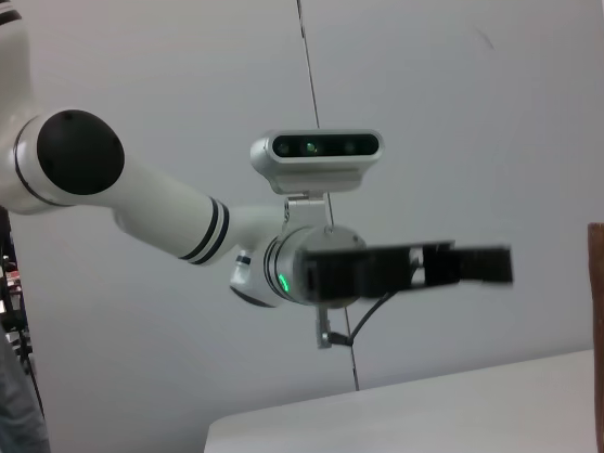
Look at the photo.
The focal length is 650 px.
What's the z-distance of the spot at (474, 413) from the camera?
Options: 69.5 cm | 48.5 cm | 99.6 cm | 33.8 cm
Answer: 69.5 cm
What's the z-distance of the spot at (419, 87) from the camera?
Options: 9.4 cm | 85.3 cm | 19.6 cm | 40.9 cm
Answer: 85.3 cm
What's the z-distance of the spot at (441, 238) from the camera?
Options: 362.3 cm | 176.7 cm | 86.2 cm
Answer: 86.2 cm
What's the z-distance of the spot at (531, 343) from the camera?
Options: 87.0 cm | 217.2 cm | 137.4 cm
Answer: 87.0 cm
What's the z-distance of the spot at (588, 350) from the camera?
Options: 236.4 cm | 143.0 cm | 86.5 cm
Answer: 86.5 cm
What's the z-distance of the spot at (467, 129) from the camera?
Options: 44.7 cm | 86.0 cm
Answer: 86.0 cm
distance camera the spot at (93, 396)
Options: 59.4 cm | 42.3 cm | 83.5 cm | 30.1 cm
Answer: 83.5 cm
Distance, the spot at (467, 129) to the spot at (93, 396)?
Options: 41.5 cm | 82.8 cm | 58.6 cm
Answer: 58.6 cm
